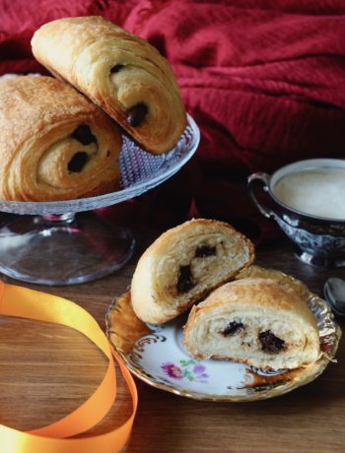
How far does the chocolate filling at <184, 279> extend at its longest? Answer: Around 15 mm.
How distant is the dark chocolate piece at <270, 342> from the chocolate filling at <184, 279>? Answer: Around 66 mm.
